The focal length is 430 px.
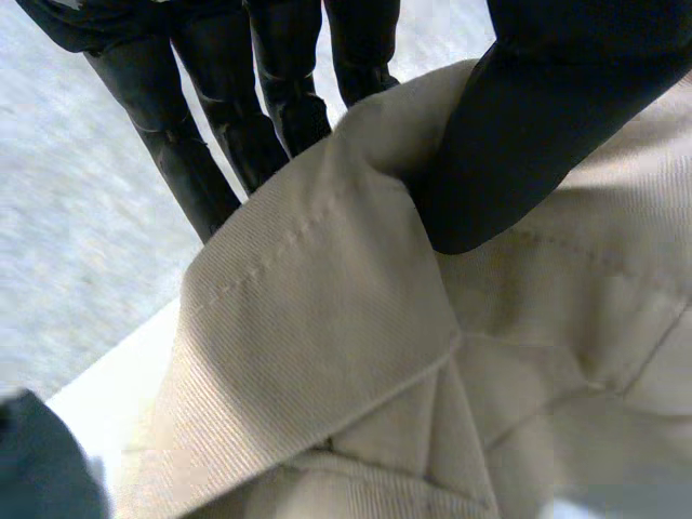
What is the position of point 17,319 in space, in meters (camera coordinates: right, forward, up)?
(-0.431, 0.550, -0.074)

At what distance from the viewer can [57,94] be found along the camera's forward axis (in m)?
0.537

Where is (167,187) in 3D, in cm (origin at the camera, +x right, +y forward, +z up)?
(-26.2, 61.6, 11.0)

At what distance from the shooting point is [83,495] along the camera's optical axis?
0.277m

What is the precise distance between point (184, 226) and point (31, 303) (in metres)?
0.218

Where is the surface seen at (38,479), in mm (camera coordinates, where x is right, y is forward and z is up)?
(-194, 264, -136)

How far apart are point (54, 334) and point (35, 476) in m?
0.370

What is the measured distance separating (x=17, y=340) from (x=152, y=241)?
210 millimetres

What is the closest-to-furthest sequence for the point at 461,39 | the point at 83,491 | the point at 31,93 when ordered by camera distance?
the point at 83,491
the point at 31,93
the point at 461,39

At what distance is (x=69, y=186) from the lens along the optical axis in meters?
0.558

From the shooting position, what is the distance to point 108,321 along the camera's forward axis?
0.602 metres

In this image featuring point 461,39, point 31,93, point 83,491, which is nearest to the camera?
point 83,491

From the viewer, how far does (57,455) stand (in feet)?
0.938

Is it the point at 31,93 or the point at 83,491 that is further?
the point at 31,93

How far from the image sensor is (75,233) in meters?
0.568

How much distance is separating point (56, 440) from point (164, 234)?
1.230ft

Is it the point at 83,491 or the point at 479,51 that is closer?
the point at 83,491

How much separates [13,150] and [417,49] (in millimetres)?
662

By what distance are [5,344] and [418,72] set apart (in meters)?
0.786

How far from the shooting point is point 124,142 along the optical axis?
58.1cm

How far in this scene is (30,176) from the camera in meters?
0.536

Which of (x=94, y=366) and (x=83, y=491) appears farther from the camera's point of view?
(x=94, y=366)

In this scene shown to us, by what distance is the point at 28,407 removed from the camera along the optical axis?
0.290 metres
